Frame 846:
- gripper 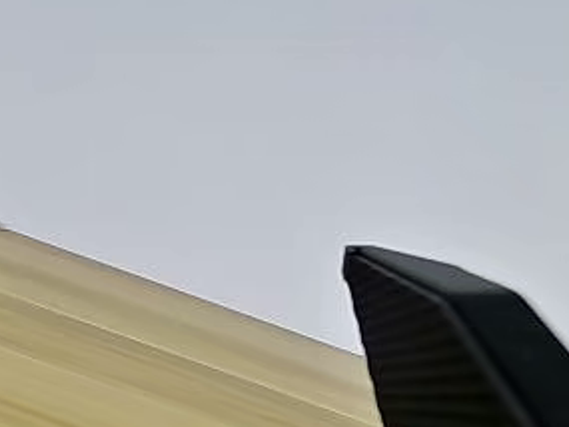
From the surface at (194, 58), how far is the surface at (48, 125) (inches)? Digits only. 7.3
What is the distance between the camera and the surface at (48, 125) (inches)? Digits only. 26.0
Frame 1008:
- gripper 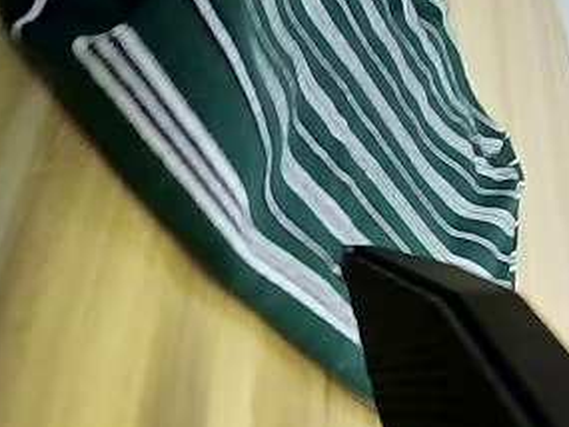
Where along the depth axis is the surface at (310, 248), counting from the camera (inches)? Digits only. 7.7
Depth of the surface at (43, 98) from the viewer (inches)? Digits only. 4.9
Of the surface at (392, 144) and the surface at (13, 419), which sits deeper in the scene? surface at (392, 144)
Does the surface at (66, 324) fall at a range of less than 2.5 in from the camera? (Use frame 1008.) No
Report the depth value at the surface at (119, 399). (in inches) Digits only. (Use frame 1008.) 5.0
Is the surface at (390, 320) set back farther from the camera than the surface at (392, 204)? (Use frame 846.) No
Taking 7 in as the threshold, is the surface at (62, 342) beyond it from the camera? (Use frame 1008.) No
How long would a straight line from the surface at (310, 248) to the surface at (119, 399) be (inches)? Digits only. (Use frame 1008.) 3.4
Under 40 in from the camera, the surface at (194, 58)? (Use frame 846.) Yes
